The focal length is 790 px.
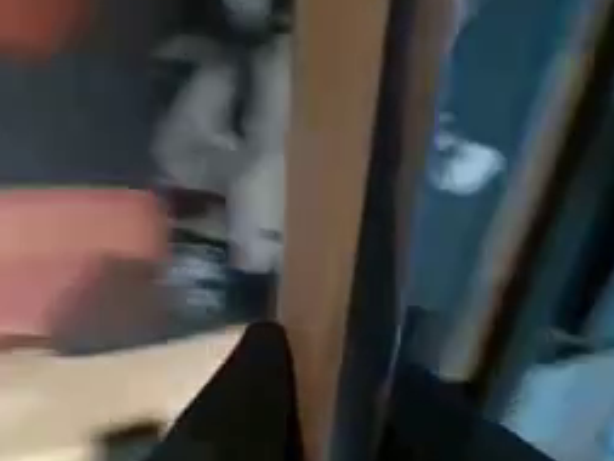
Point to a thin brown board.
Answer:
(343, 100)

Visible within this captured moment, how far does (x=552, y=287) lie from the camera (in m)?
0.35

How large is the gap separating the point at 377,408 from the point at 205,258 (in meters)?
0.17

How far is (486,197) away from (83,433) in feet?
0.55

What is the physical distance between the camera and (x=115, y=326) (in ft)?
0.79

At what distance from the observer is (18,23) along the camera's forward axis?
0.17 m

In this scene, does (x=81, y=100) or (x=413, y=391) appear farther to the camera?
(x=81, y=100)

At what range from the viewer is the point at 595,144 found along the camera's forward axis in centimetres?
31.0

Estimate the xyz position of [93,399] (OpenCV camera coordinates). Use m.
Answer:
(-0.074, 0.059, 0.268)

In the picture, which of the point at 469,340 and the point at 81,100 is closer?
the point at 81,100

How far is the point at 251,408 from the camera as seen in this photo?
75 millimetres

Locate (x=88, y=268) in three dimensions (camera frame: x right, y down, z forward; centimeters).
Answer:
(-6.2, 1.1, 21.9)

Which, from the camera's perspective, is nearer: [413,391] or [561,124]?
[413,391]

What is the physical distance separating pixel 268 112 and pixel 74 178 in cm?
5.7

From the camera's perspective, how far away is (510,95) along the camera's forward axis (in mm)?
270

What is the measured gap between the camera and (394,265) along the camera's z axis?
0.231 feet

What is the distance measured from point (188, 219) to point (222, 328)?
0.05m

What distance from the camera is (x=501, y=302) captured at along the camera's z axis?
0.35 meters
